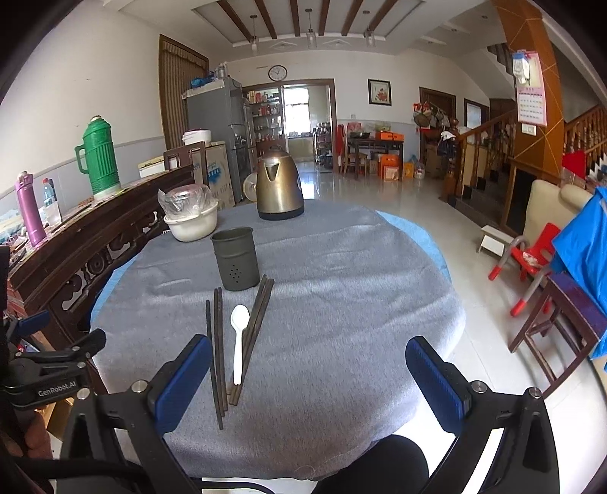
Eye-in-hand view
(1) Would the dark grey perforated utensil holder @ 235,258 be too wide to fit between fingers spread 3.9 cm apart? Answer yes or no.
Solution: yes
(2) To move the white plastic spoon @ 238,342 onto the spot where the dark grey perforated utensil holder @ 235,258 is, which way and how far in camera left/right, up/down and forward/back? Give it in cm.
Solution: left 2.6 cm, up 12.2 cm, forward 8.0 cm
